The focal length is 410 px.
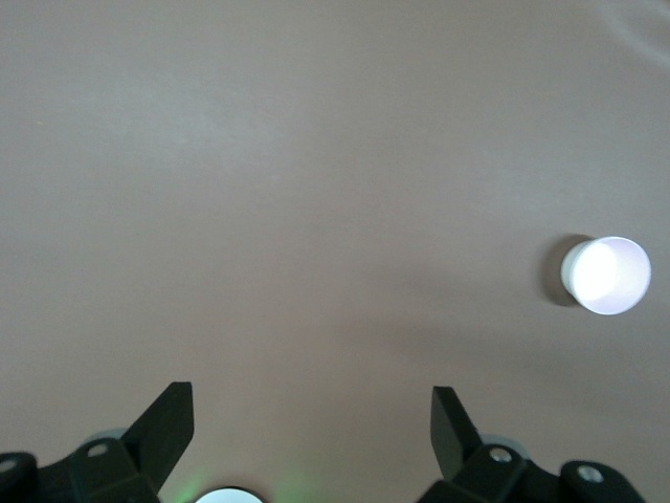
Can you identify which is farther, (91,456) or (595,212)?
(595,212)

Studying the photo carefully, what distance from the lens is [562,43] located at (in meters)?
0.605

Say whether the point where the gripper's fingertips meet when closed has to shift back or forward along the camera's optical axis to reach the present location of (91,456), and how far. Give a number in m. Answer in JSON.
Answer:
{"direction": "back", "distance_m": 0.059}

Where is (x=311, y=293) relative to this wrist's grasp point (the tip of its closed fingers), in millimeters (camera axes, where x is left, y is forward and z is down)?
(32, 478, -3)

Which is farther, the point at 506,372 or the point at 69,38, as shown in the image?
the point at 506,372

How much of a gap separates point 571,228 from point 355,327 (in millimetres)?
380

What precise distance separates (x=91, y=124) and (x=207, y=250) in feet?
0.815

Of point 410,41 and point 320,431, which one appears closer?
point 410,41

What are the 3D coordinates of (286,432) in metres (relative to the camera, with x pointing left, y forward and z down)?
(0.086, 0.672, 0.293)

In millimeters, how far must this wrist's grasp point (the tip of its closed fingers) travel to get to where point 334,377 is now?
517

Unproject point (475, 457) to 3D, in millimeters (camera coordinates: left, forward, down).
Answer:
(-38, 110, 55)

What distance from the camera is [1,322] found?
2.050 ft

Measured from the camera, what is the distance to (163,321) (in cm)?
63.7

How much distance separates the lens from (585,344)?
67.3 centimetres

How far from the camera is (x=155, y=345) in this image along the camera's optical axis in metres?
0.642

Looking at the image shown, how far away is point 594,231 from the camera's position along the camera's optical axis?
64.8 centimetres

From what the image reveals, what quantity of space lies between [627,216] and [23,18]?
94.9 cm

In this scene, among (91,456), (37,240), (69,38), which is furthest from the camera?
(37,240)

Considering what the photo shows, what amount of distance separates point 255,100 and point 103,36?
0.231m

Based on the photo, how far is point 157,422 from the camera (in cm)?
12.3

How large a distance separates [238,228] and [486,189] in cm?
38.9

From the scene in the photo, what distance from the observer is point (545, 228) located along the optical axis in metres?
0.644

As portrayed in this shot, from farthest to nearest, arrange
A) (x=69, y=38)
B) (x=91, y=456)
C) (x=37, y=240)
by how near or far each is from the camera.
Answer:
(x=37, y=240), (x=69, y=38), (x=91, y=456)

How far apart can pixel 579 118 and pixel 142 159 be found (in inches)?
26.32

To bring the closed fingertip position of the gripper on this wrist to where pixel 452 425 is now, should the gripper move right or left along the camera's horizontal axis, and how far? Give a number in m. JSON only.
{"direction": "right", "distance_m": 0.045}

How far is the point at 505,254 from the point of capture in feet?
2.123

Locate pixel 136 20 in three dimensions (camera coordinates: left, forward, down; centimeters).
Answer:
(28.8, 57.4, -33.6)
